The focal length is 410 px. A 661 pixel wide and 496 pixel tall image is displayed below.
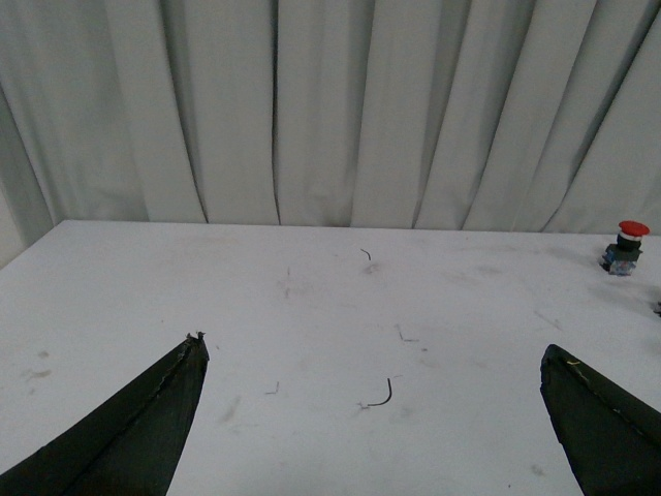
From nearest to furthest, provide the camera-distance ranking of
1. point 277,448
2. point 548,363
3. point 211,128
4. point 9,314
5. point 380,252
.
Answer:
point 548,363 → point 277,448 → point 9,314 → point 211,128 → point 380,252

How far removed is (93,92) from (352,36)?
1.187 feet

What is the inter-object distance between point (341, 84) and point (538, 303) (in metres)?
0.395

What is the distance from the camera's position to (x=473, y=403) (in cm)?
40.0

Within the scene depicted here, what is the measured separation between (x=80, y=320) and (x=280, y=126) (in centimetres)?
36.0

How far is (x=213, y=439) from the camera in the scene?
35.5cm

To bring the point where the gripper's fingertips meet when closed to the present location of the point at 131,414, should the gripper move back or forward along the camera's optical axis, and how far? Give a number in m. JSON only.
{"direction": "back", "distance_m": 0.030}

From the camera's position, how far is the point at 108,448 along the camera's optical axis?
6.4 cm

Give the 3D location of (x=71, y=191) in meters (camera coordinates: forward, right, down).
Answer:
(0.653, -0.414, -0.100)

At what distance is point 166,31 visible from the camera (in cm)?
52.2

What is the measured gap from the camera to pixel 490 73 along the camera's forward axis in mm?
552

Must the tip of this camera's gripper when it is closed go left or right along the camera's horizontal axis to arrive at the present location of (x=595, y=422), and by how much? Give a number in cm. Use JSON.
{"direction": "right", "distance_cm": 4.4}

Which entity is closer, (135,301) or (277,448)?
(277,448)

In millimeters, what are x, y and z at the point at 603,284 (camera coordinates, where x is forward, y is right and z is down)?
(587, 393, 44)

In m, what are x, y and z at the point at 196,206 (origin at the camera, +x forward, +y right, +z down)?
(0.667, -0.217, -0.078)

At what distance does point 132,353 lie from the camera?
1.438 ft

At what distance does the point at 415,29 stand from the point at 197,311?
442mm

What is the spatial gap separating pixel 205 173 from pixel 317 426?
424 millimetres

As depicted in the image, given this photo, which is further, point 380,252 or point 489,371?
point 380,252

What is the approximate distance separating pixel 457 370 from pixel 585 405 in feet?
1.226

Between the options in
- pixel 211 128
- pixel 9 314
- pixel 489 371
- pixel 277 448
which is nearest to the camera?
pixel 277 448

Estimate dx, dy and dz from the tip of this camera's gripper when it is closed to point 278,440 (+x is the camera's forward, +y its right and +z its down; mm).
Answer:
(255, -54, 141)

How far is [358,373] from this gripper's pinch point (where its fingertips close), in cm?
34.1

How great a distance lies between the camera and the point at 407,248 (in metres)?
0.653

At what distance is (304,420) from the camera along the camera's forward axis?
0.376m

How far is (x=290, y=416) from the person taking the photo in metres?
0.379

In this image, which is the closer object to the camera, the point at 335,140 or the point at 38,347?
the point at 38,347
